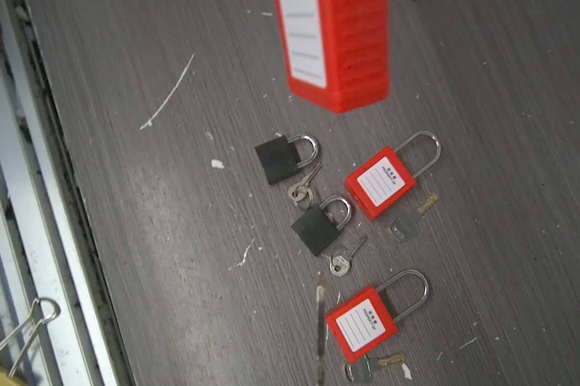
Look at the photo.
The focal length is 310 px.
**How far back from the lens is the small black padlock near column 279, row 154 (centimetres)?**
26.3 centimetres

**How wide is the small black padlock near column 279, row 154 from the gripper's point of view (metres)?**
0.032 metres

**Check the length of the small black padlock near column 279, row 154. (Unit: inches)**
2.1 inches

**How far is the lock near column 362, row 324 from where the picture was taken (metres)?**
0.242 metres

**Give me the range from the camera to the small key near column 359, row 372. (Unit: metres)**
0.256 metres

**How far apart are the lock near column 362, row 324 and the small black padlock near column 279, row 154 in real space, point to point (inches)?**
5.8 inches

